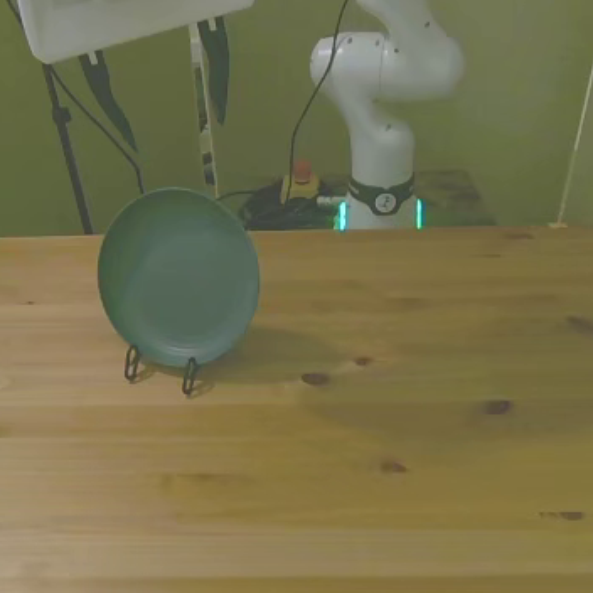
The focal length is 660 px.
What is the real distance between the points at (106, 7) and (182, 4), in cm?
6.3
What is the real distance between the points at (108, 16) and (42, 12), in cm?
5.1
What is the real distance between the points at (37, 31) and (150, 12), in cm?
9.2
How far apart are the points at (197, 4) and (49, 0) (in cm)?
12.0
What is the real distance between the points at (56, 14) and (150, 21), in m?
0.075
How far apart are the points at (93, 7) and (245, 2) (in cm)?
12.8
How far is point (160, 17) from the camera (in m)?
0.555
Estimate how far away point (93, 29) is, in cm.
54.3
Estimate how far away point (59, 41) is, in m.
0.539
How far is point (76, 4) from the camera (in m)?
0.530
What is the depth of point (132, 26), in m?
0.551
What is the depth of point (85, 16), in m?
0.536
